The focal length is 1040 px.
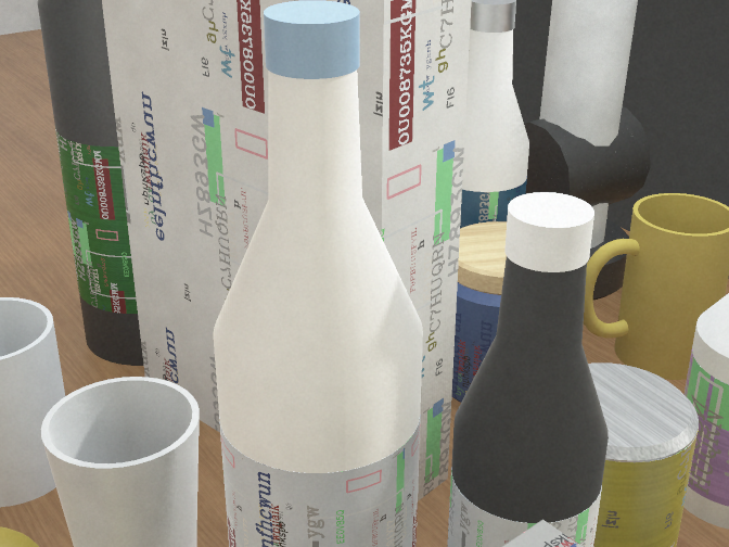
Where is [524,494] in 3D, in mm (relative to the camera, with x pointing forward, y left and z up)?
(386, -59, -82)

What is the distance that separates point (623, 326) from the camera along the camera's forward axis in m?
0.69

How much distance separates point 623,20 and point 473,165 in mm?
149

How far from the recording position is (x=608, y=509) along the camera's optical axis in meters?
0.45

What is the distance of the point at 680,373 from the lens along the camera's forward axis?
0.68m

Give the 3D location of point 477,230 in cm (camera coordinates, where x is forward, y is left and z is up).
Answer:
(65.5, -7.1, 2.7)

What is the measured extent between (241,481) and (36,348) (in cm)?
21.3

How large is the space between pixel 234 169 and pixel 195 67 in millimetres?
54

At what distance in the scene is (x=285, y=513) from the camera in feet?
1.23

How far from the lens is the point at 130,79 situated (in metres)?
0.57

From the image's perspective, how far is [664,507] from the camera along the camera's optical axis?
458mm

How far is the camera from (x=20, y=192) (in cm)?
95.2

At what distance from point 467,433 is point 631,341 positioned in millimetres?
323

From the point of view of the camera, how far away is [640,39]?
1.25 m

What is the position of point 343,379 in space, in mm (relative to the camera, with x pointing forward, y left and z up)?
(348, 7, -35)

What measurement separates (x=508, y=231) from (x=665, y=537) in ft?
0.62

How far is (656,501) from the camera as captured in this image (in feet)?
1.49
